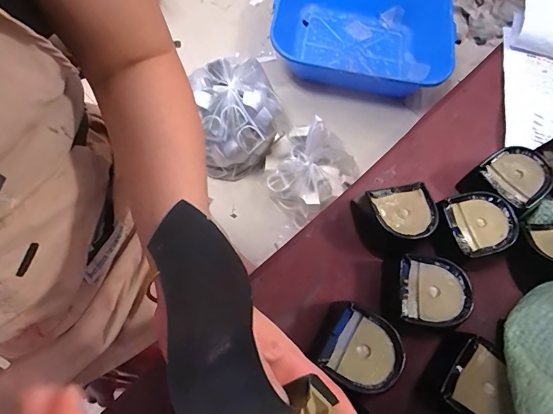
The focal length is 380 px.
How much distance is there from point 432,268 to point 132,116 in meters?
0.269

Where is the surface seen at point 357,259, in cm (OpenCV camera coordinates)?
(7.4, 4.8, 34.4)

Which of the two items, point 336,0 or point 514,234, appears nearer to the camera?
point 514,234

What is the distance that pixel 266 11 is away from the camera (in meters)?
1.428

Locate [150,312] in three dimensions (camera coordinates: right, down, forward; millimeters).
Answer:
(-134, 112, 398)

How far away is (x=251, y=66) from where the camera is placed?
1072 millimetres

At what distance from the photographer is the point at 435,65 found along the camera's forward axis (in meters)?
1.243

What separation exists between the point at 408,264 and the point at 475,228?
0.242 ft

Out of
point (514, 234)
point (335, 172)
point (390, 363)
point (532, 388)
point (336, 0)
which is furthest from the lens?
point (336, 0)

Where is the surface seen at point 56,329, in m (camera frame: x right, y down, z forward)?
(-0.220, 0.123, 0.377)

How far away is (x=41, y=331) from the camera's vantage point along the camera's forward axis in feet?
1.195

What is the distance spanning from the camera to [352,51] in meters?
1.370

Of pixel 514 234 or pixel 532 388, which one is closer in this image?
pixel 532 388

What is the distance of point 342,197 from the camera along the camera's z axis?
37.4 cm

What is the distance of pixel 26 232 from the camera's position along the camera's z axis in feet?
0.977

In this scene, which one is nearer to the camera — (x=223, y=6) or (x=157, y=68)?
(x=157, y=68)

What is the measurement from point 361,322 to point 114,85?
26.6cm

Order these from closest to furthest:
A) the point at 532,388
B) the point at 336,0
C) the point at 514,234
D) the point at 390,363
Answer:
the point at 532,388 → the point at 390,363 → the point at 514,234 → the point at 336,0

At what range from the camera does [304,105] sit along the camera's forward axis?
1.260m

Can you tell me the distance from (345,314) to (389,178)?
0.511ft

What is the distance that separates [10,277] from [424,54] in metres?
1.367

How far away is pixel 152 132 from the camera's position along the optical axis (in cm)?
27.8

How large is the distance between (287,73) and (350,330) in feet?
3.877
